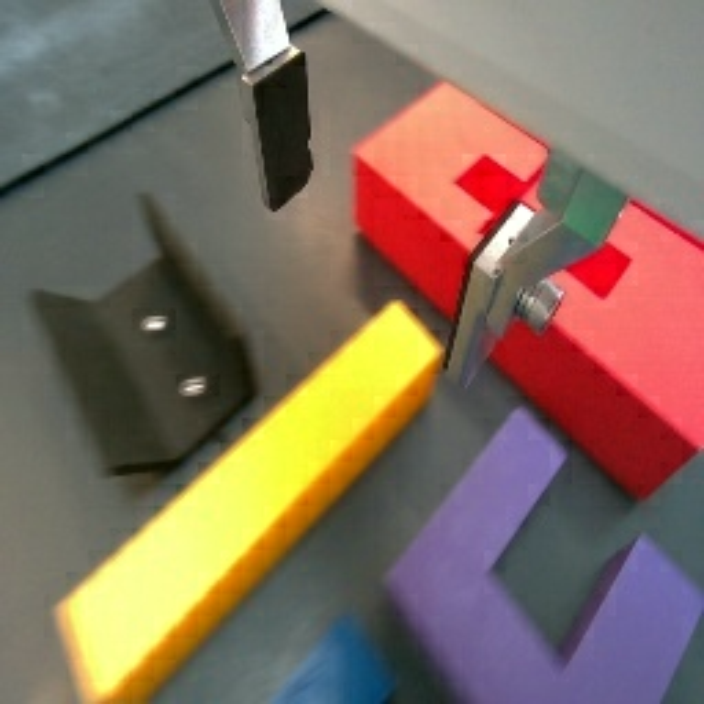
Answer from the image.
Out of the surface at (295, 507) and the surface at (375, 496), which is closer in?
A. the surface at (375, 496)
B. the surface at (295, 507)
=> B
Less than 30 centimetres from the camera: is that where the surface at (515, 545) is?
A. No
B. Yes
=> B
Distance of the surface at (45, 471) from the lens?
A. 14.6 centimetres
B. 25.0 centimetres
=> B
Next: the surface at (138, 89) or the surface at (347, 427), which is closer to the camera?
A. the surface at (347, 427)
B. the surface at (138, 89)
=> A
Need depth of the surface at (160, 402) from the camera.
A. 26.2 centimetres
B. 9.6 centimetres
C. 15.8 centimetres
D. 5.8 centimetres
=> A
